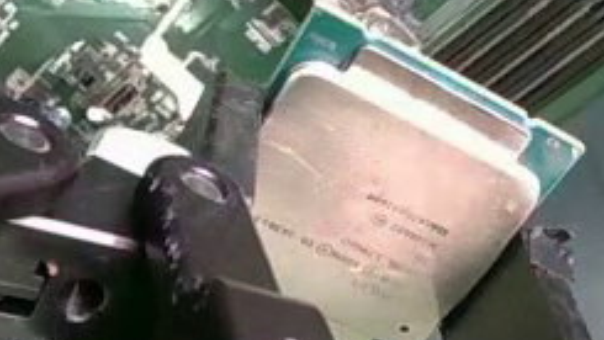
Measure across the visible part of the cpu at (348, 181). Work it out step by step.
Actual span ≈ 4.2 cm
Edges: (259, 132), (494, 263)
Span in pixels = √((494 - 259)² + (263 - 132)²) = 269 px
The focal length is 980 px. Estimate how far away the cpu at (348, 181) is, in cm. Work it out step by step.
Distance = focal length · actual span / span in pixels = 980 · 4.2 / 269 = 15.3 cm
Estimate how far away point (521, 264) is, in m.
0.15
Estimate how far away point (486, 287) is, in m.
0.15
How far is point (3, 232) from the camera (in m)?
0.10
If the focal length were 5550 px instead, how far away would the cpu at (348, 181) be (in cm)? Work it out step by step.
Distance = focal length · actual span / span in pixels = 5550 · 4.2 / 269 = 86.7 cm
